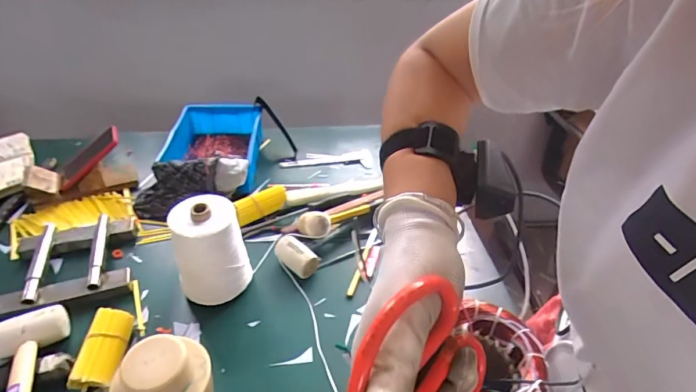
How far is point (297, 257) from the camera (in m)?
0.72
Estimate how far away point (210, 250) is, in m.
0.61
